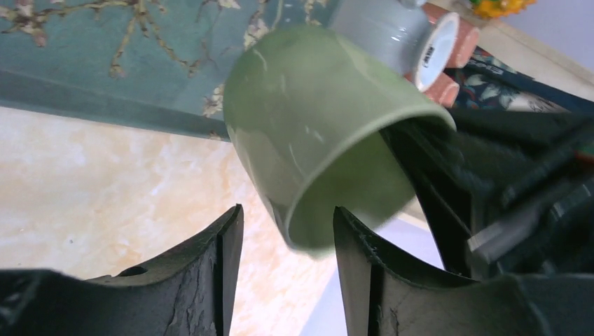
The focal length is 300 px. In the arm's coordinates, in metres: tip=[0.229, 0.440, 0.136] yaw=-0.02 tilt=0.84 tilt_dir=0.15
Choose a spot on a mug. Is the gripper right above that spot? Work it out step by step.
Mug: at (314, 96)
Going straight down, the gripper lands at: (289, 211)
Gap right in the image ≈ 0.012 m
Gap up in the image ≈ 0.059 m
Image right, in the arm's axes = (cos(yaw), sin(yaw)) = (cos(-0.02), sin(-0.02)) = (1.000, -0.020)
Image up, in the arm's axes = (-sin(yaw), cos(yaw)) = (0.020, 1.000)
Move = gap right * image right + gap up * image up = 0.012 * (1.000, -0.020) + 0.059 * (0.020, 1.000) = (0.013, 0.059) m
New position = tip + move = (0.229, 0.440) + (0.013, 0.059) = (0.242, 0.499) m
Length of the move = sqrt(0.013^2 + 0.059^2) = 0.060 m
Lined up (within 0.02 m)? 0.060 >= 0.02, so no
